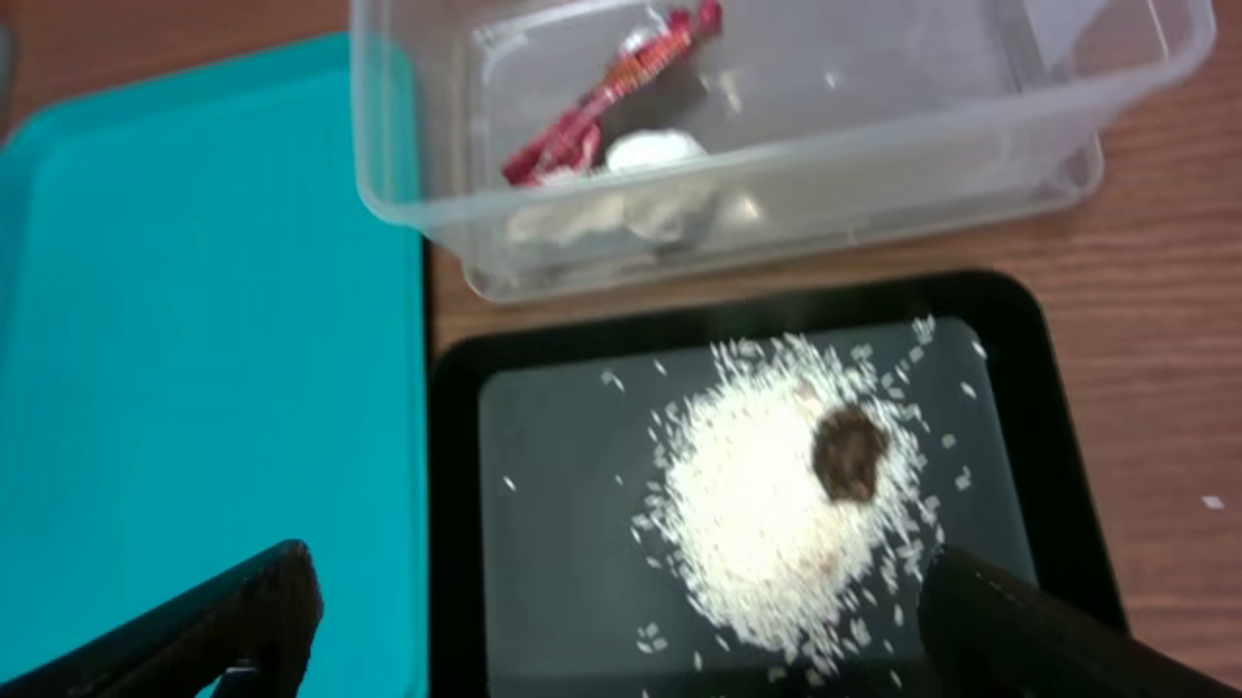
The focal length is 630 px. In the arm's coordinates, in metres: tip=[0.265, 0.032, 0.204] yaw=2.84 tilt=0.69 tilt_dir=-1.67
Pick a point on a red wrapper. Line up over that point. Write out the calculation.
Red wrapper: at (567, 144)
Where the gripper would land: (689, 529)
Offset right in the image ≈ -0.056 m
Offset up in the image ≈ 0.191 m
Image right, in the arm's axes = (cos(yaw), sin(yaw)) = (cos(2.84), sin(2.84)) = (-0.955, 0.297)
Image up, in the arm's axes = (-sin(yaw), cos(yaw)) = (-0.297, -0.955)
Move = offset right × image right + offset up × image up = -0.056 × (-0.955, 0.297) + 0.191 × (-0.297, -0.955) = (-0.003, -0.199) m
New position = tip + move = (0.265, 0.032) + (-0.003, -0.199) = (0.262, -0.167) m
Length of the move = √((-0.003)² + (-0.199)²) = 0.199 m
Lined up already (within 0.02 m)? 0.199 ≥ 0.02, so no
